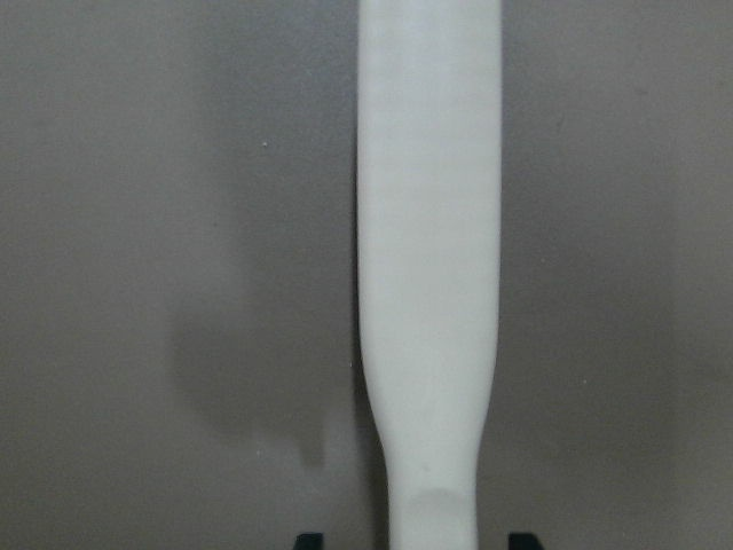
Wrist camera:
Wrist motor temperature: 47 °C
In this photo, does the point at column 184, row 55 lie less than 18 inches from the point the shot was taken from? (yes/no)
Answer: Yes
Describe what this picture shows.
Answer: A long, pale, smooth bar that looks like a handle runs up a plain grey surface and narrows towards the bottom, with two dark gripper tips just showing at the lower edge.
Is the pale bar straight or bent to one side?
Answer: Straight
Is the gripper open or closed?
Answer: Open
The handle at column 430, row 230 closer than 9 inches to the lens? (yes/no)
Answer: Yes
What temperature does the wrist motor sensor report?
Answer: 47 °C
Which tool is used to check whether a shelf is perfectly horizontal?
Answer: A spirit level
